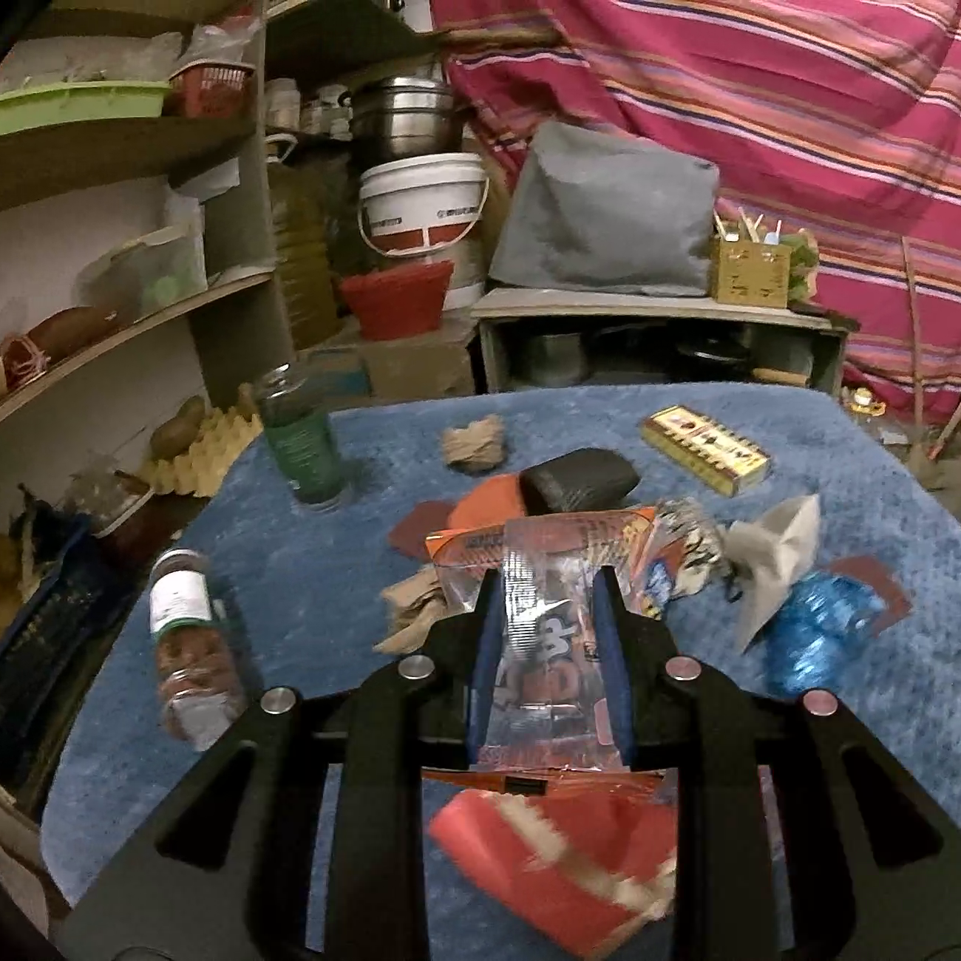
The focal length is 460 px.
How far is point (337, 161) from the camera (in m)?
0.835
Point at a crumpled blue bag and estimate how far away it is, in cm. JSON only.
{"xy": [815, 629], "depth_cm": 18.9}
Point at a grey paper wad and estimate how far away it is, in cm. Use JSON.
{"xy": [778, 555], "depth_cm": 20.8}
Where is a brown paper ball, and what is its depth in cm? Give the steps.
Location: (474, 444)
Edge pixels: (442, 457), (506, 438)
Apparent size = √((506 − 442)² + (457 − 438)²) = 67 px
Physical size ≈ 6.0 cm
Depth = focal length × physical size ÷ apparent size = 460 × 6.0 ÷ 67 = 41.2 cm
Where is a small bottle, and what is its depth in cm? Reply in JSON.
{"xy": [190, 651], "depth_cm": 18.3}
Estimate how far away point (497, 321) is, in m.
0.816
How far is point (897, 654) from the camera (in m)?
0.200
